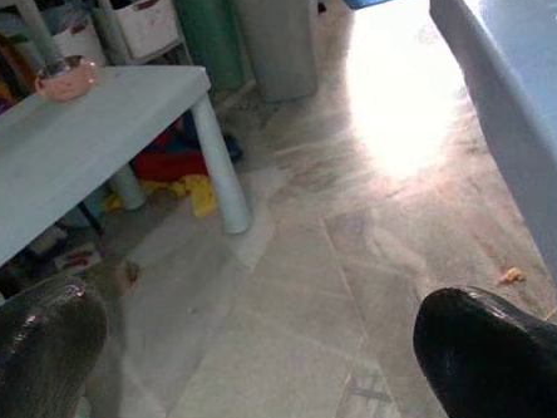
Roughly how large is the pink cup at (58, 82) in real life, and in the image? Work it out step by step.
Actual size ≈ 15.4 cm
Opposite edges: (37, 91), (96, 67)
Size in pixels = √((96 - 37)² + (91 - 67)²) = 64 px
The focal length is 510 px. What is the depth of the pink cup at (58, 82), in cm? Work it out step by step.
Distance from the camera = focal length · actual size / size in pixels = 510 · 15.4 / 64 = 122.7 cm
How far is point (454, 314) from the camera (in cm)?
9.0
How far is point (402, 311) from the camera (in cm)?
100.0
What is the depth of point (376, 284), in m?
1.07
